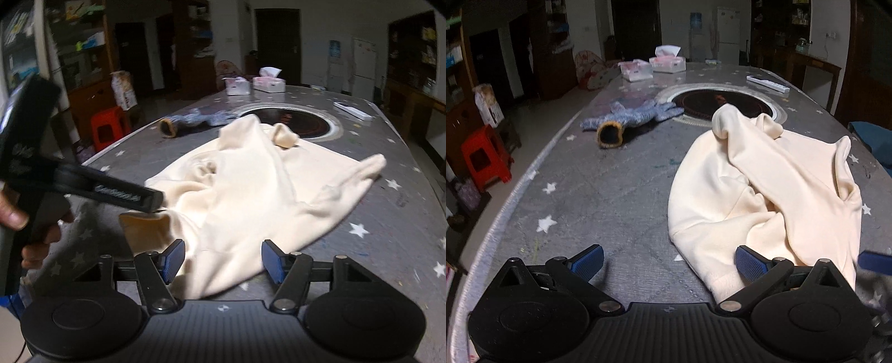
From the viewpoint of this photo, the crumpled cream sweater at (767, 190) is 194 mm away.
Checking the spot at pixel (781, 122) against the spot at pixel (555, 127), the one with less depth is the spot at pixel (781, 122).
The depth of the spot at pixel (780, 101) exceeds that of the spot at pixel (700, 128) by 129 mm.
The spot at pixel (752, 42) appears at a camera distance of 3329 mm.
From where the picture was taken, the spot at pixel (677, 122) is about 359 mm away.
